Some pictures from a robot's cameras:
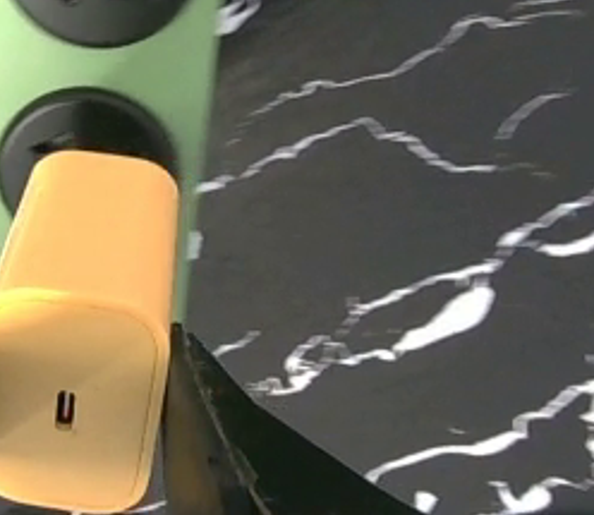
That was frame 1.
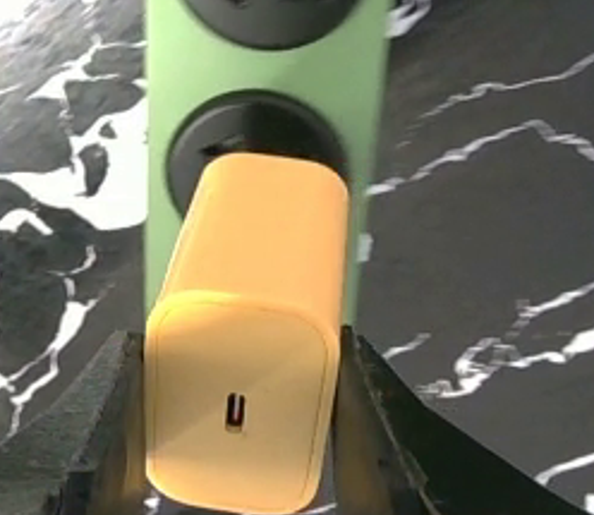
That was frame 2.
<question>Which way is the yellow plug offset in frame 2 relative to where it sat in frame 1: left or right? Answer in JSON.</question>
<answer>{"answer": "right"}</answer>
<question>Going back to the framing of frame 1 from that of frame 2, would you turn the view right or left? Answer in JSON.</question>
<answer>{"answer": "right"}</answer>
